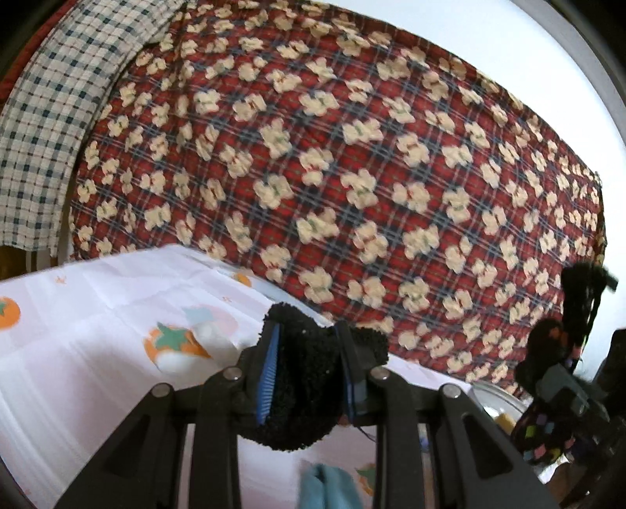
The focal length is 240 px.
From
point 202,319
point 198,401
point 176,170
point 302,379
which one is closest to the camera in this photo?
point 198,401

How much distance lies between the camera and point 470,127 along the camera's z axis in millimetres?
388

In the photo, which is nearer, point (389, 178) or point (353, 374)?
point (353, 374)

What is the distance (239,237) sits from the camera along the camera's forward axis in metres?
0.484

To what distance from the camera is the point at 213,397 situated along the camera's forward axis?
63mm

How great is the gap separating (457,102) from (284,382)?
0.636 meters

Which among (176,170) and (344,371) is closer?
(344,371)

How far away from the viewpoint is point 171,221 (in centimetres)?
51.9

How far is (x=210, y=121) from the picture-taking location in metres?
0.419

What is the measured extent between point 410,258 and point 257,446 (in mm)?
410

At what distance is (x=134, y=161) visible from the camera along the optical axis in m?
0.475

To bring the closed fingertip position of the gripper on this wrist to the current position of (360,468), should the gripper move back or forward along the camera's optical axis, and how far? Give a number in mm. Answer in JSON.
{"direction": "forward", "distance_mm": 39}

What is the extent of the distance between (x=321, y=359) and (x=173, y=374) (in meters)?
0.172

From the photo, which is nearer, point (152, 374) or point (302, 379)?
point (302, 379)

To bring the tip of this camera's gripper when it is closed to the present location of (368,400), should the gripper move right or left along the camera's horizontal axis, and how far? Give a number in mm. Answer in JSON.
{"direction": "right", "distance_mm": 21}

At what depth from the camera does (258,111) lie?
41.2 centimetres

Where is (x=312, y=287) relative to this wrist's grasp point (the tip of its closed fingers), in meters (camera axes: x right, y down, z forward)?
(0.014, 0.004, 0.349)

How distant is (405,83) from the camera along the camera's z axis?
0.386 meters

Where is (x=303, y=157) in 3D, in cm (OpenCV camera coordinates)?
(-0.5, -21.0, 42.3)

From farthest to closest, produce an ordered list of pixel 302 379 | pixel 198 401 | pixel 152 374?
pixel 152 374, pixel 302 379, pixel 198 401

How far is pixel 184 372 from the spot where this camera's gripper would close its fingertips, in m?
0.151

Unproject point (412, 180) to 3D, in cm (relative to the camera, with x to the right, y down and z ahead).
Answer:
(20.7, -16.9, 40.9)

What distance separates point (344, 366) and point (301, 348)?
0.022m

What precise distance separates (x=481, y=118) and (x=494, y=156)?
0.343ft

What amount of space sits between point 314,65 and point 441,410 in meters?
0.606

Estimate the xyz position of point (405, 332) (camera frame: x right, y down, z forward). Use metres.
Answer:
(0.219, 0.142, 0.483)

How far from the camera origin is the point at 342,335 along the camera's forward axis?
0.106 metres
